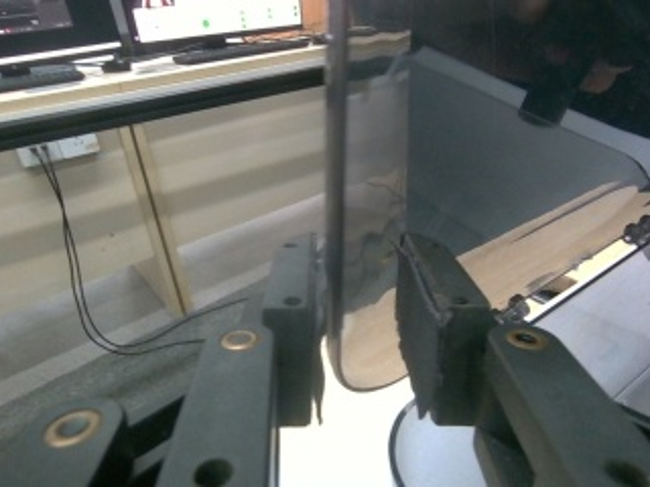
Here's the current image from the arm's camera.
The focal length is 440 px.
[INFO] distance from camera to the spot at pixel (510, 412): 62 mm
[INFO] depth reading for the spot at pixel (437, 143): 125 mm
[INFO] less depth (the spot at pixel (202, 84) vs the spot at pixel (204, 171)): the spot at pixel (202, 84)
[INFO] the spot at pixel (29, 283) depth value: 1092 mm
[INFO] the spot at pixel (419, 141) depth: 118 mm
[INFO] distance from camera to the spot at pixel (51, 39): 1229 mm
[INFO] the spot at pixel (437, 143) to the spot at pixel (29, 283) dist: 1249 mm
